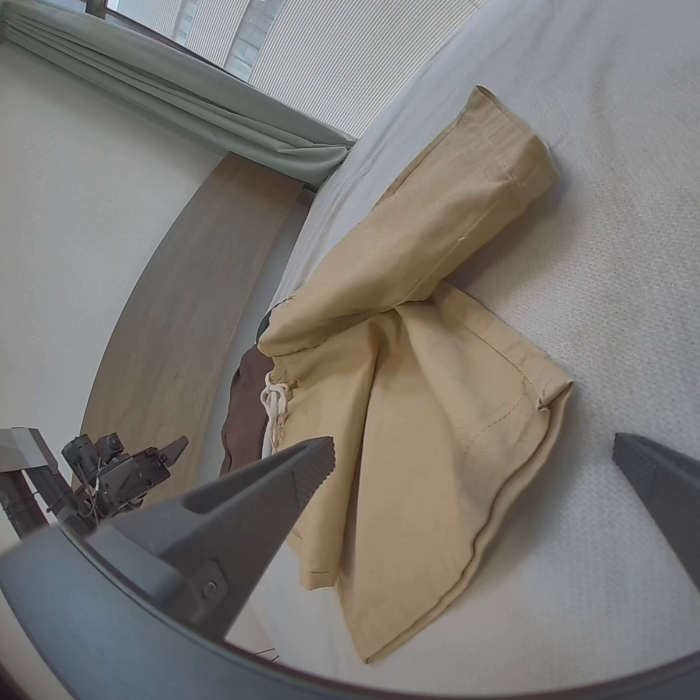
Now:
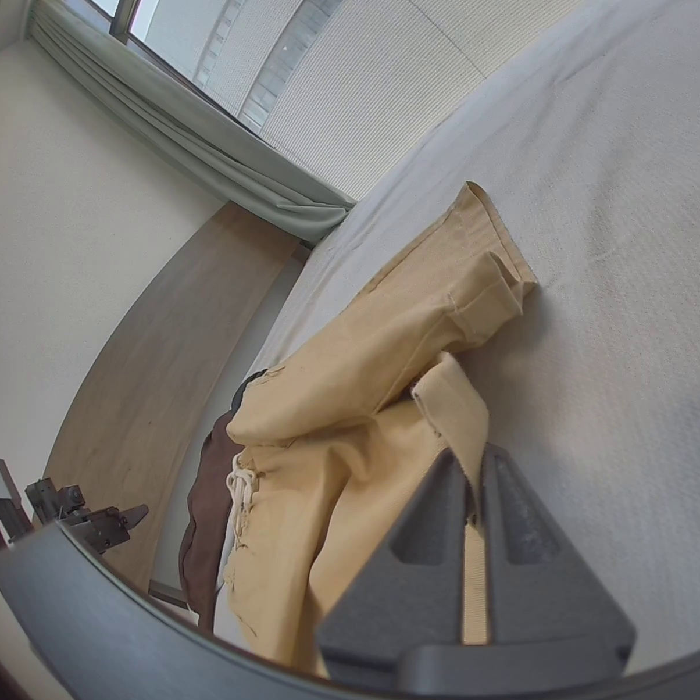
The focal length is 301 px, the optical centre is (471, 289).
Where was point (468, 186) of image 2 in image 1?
[478, 89]
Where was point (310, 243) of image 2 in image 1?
[313, 186]
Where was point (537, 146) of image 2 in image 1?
[540, 50]
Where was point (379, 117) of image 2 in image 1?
[374, 52]
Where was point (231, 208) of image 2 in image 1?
[232, 159]
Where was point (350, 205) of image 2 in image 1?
[350, 143]
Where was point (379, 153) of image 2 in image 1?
[377, 88]
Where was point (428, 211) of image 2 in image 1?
[438, 123]
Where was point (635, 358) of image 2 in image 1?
[633, 171]
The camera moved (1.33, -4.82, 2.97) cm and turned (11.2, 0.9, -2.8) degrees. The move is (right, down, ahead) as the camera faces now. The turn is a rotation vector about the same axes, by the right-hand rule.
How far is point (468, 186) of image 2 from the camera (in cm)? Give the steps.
In image 1: (478, 89)
Lens distortion: too large to triangulate
Estimated depth ≈ 27.2 cm
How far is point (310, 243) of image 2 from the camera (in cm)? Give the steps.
In image 1: (313, 186)
Lens distortion: too large to triangulate
Estimated depth ≈ 130.8 cm
